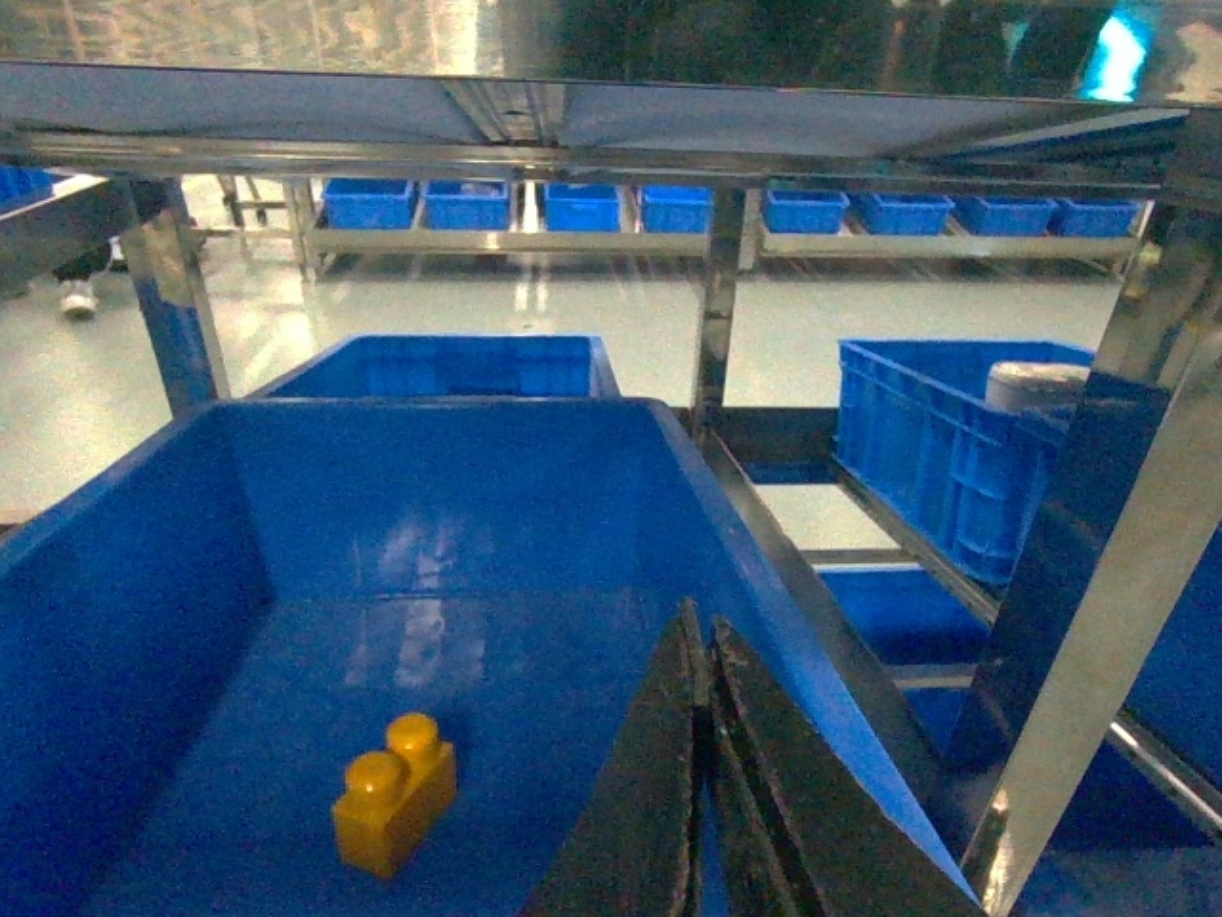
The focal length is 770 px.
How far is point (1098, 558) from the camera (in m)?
0.26
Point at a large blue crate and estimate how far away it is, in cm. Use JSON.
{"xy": [371, 363], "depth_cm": 102.4}
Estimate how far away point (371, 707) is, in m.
0.51
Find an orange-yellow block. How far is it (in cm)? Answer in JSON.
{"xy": [401, 788], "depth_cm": 38.9}
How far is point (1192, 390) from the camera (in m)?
0.23
